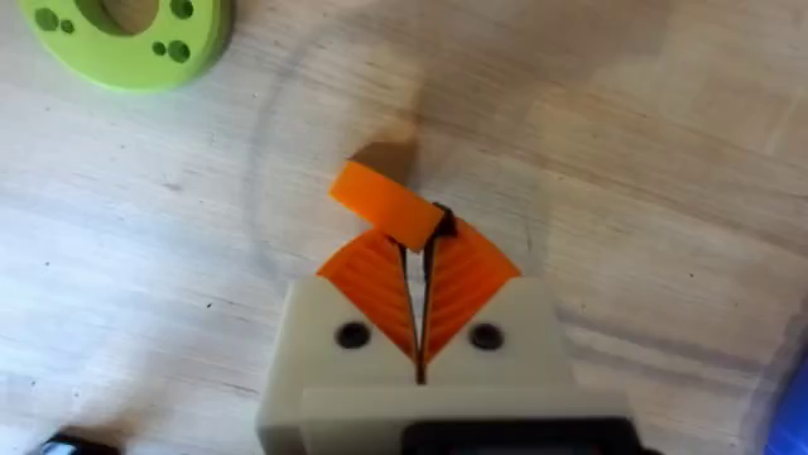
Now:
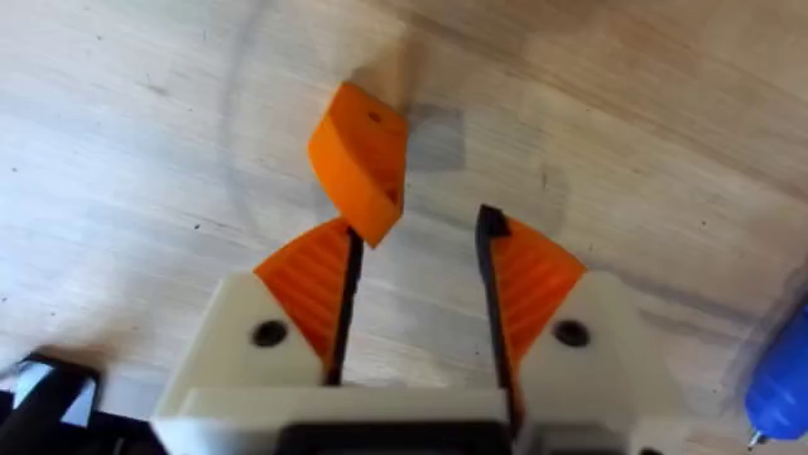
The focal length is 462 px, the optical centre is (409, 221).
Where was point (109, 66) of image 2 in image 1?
[130, 169]
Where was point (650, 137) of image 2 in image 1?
[624, 198]
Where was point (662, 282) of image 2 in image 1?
[658, 335]
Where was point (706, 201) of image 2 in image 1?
[689, 254]
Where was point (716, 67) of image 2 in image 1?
[677, 131]
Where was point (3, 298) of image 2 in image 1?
[32, 382]
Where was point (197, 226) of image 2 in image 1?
[209, 305]
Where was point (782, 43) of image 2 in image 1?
[735, 106]
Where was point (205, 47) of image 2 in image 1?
[212, 147]
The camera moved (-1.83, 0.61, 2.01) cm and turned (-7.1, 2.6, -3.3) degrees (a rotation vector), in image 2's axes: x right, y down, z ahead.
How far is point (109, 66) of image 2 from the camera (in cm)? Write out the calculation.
Same point in image 1: (130, 169)
Lens distortion: small
With the camera's turn undone = (130, 169) rotated by (7.1, -2.6, 3.3) degrees = (99, 90)
Shift in y = 90 − 66 = 24 px
Pixels from centre = 90 − 221 = -131 px
Depth = (focal length × move down − pixels from centre × move ahead) / shift = (462 × 0.61 − (-131) × 2.01) / 24 = (281.82 − (-263.31)) / 24 = 545.13 / 24 = 22.7 cm
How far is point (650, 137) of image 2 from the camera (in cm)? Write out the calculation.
Same point in image 1: (624, 198)
Lens distortion: small
With the camera's turn undone = (624, 198) rotated by (7.1, -2.6, 3.3) degrees = (604, 153)
Shift in x = 604 − 650 = -46 px
Pixels from centre = 604 − 409 = 195 px
Depth = (focal length × move right − pixels from centre × move ahead) / shift = (462 × (-1.83) − 195 × 2.01) / (-46) = (-845.46 − 391.95) / (-46) = -1237.41 / (-46) = 26.9 cm
